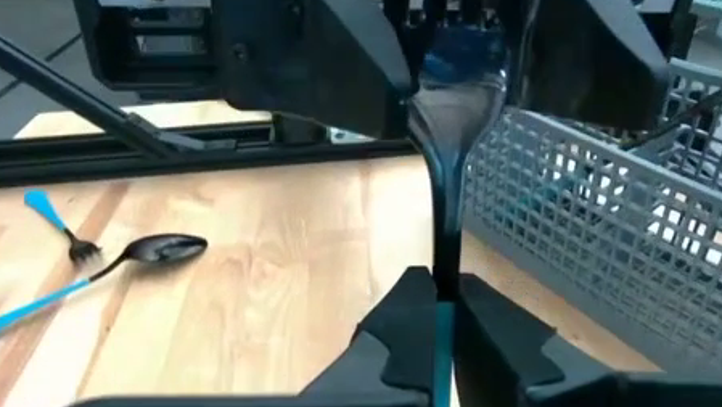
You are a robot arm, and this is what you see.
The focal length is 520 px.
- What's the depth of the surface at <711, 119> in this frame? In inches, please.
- Looks like 12.1 in.
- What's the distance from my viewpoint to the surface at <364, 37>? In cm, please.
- About 9.2 cm.
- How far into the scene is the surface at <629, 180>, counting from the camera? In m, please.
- That's 0.283 m.
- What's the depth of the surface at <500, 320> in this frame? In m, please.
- It's roughly 0.079 m from the lens.
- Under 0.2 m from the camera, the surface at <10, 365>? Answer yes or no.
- No
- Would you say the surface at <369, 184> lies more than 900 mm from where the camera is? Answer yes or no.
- No
